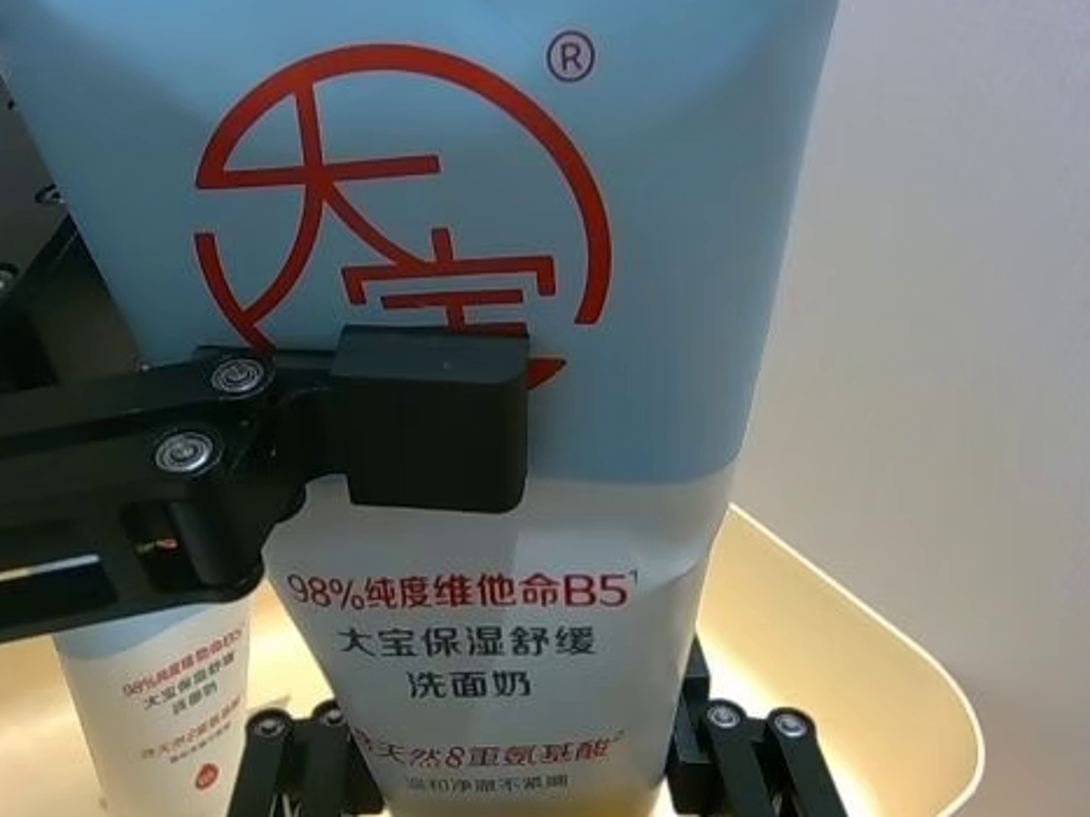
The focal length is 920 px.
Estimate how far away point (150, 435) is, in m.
0.09
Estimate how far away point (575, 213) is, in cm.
8.1
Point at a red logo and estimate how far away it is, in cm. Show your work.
Position in the image: (444, 278)
Edge pixels: (392, 45), (407, 318)
Size in pixels = sqrt((407 - 392)^2 + (318 - 45)^2) = 273 px
Actual size: about 2.5 cm
Distance = focal length * actual size / size in pixels = 920 * 2.5 / 273 = 8.4 cm
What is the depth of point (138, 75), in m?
0.08
